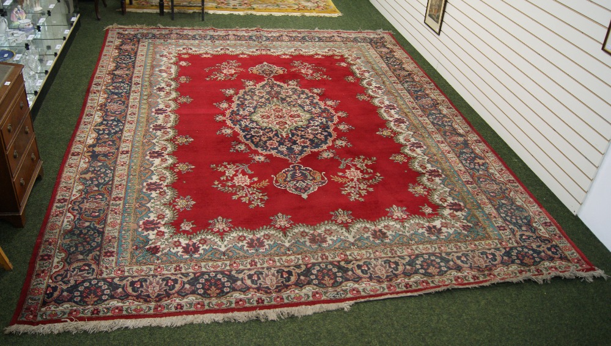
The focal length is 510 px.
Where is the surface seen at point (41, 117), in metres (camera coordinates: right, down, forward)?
(-2.15, -0.45, 4.18)

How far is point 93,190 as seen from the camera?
347cm

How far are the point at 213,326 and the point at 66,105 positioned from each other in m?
2.70

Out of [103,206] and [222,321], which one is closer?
[222,321]

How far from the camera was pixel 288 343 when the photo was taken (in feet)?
8.50

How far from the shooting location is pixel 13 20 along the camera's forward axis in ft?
15.0

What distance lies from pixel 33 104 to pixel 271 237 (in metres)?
2.35

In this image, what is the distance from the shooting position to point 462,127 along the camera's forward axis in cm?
454

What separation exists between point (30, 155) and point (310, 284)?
200 centimetres

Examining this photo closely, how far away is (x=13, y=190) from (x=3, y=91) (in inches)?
22.5

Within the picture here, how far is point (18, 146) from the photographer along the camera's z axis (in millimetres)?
3133

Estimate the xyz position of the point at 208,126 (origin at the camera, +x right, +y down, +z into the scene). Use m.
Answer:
(-0.81, -0.39, 4.28)

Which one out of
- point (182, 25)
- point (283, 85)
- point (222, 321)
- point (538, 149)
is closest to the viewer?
point (222, 321)

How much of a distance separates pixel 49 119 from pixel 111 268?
6.15 feet

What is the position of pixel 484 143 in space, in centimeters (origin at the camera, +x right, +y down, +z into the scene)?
(152, -25, 435)

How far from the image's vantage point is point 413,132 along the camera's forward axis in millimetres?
4426

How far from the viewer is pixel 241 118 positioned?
442 cm

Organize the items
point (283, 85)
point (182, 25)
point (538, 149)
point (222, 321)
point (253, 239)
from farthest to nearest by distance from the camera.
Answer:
point (182, 25) → point (283, 85) → point (538, 149) → point (253, 239) → point (222, 321)

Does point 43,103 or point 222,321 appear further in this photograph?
point 43,103

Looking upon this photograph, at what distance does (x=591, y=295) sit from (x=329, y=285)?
1541mm

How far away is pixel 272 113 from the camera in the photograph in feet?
14.9

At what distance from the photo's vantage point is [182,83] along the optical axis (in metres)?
4.86

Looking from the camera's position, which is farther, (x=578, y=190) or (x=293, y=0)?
(x=293, y=0)
